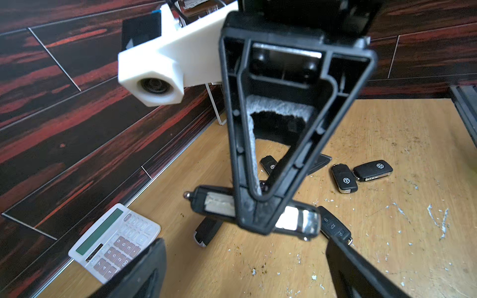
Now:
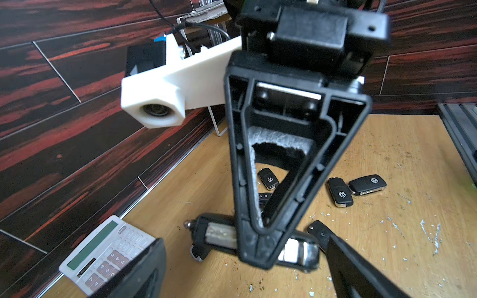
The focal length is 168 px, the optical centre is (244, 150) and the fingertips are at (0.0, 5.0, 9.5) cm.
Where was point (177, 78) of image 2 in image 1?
[173, 50]
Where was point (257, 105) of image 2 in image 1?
[254, 70]
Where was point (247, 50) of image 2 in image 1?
[243, 10]
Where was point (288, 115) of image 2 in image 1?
[286, 79]
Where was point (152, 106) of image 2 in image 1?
[150, 82]
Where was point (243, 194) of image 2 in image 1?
[241, 162]
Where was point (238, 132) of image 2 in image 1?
[234, 100]
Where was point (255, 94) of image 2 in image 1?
[252, 57]
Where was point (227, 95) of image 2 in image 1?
[222, 59]
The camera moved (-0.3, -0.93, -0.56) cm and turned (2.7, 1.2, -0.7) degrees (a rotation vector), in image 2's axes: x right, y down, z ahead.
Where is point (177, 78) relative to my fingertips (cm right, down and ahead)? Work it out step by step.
Same point in image 1: (173, 50)
Lens distortion: small
With the camera's turn undone = (173, 50) rotated by (-2.7, -1.2, 0.7) degrees = (172, 59)
Parallax in y = 59 - 78 = -19 px
Pixels from centre = 59 - 150 = -91 px
Depth = (focal length * move down - pixels from centre * move ahead) / parallax = (168 * (-0.93) - (-91) * (-0.56)) / (-19) = (-156.24 - 50.96) / (-19) = -207.2 / (-19) = 10.9 cm
Right of the camera ~ -4.4 cm
Down from the camera ~ -4.4 cm
Offset = (right, down, depth) - fingertips = (-4.4, -4.4, 10.9) - (0.0, 5.0, 9.5) = (-4.4, -9.4, 1.4) cm
Between the fingers? no
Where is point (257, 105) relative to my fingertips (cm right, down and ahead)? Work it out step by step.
Same point in image 1: (254, 70)
Lens distortion: small
With the camera's turn undone = (254, 70) rotated by (-2.7, -1.2, 0.7) degrees = (251, 80)
Parallax in y = 80 - 105 = -25 px
Pixels from centre = 80 - 150 = -70 px
Depth = (focal length * move down - pixels from centre * move ahead) / parallax = (168 * (-0.93) - (-70) * (-0.56)) / (-25) = (-156.24 - 39.2) / (-25) = -195.44 / (-25) = 7.8 cm
Right of the camera = (x - centre x) * depth / focal length = (257 - 244) * 7.8 / 168 = 0.6 cm
Down from the camera = (y - centre y) * depth / focal length = (105 - 150) * 7.8 / 168 = -2.1 cm
Offset = (right, down, depth) - fingertips = (0.6, -2.1, 7.8) - (0.0, 5.0, 9.5) = (0.6, -7.1, -1.7) cm
Between the fingers? no
